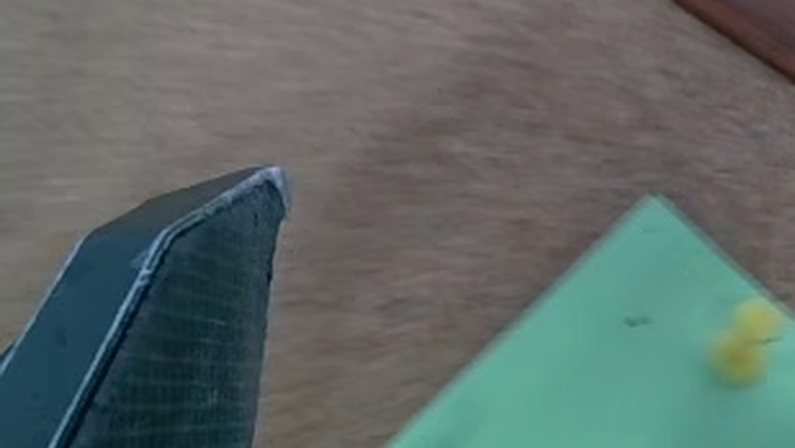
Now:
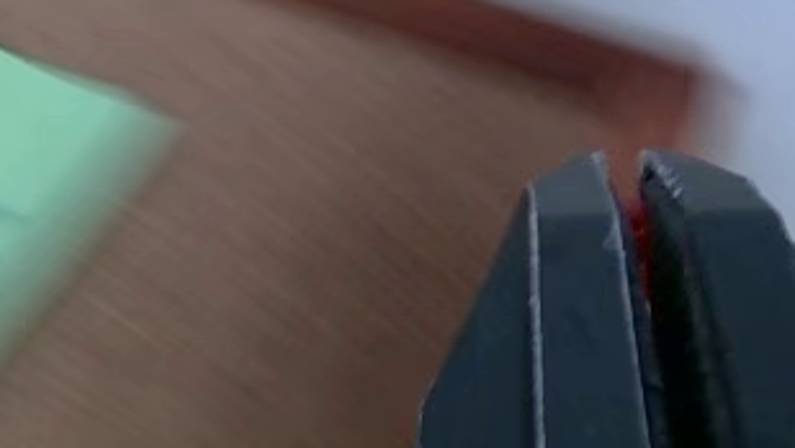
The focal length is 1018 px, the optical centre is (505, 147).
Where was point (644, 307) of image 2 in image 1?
on the gripper
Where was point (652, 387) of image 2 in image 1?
on the gripper
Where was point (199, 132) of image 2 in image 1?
out of view
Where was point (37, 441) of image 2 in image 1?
out of view
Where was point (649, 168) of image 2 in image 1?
on the gripper
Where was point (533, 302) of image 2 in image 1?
on the gripper
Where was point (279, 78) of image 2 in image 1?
out of view
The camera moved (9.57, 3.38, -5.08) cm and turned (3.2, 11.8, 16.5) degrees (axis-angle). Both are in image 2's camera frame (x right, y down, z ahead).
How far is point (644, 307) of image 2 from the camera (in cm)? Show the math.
Same point in image 1: it moves with the camera, so can't triangulate
Estimated depth ≈ 7.3 cm
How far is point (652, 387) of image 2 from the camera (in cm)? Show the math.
Same point in image 1: it moves with the camera, so can't triangulate
Estimated depth ≈ 6.6 cm
